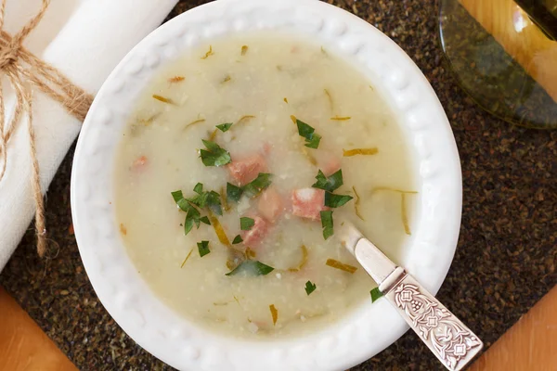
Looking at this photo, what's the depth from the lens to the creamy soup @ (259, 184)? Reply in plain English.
The creamy soup @ (259, 184) has a depth from the camera of 44.0 centimeters.
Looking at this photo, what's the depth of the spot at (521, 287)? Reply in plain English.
The spot at (521, 287) has a depth from the camera of 49.0 centimeters.
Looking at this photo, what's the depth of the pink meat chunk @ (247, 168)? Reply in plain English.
The pink meat chunk @ (247, 168) has a depth from the camera of 43.8 centimeters.
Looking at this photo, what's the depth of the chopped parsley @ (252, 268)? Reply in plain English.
The chopped parsley @ (252, 268) has a depth from the camera of 44.4 centimeters.
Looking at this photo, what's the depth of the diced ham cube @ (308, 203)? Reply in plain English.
The diced ham cube @ (308, 203) has a depth from the camera of 43.8 centimeters.
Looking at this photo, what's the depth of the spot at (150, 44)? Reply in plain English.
The spot at (150, 44) has a depth from the camera of 44.3 centimeters.
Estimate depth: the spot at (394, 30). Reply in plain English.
The camera is separated from the spot at (394, 30) by 49.5 centimeters.
